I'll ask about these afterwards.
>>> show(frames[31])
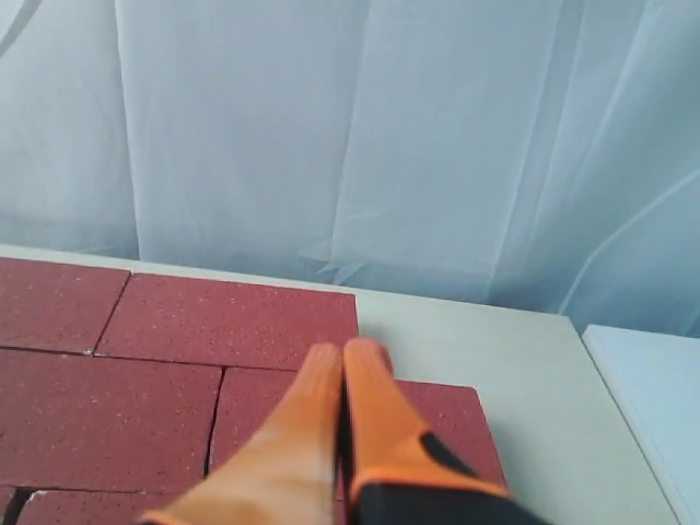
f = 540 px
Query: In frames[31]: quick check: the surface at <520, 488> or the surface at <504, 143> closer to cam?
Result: The surface at <520, 488>.
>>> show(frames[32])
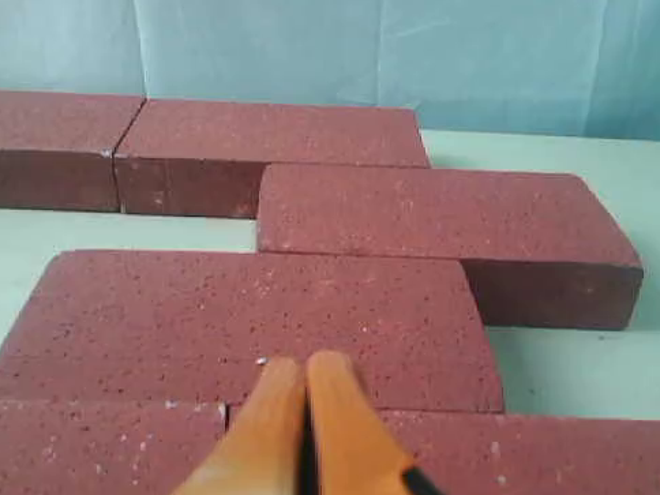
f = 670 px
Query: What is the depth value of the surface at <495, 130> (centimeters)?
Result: 71.9 centimetres.
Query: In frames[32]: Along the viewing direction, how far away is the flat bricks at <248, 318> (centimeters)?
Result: 34.7 centimetres.
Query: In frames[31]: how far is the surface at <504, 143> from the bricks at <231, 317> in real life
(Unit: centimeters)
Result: 35.3 centimetres.
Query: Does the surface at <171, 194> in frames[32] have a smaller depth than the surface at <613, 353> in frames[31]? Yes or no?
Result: Yes.
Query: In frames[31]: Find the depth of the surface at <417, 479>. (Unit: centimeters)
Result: 6.9 centimetres.
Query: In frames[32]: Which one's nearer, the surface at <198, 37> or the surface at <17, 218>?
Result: The surface at <17, 218>.
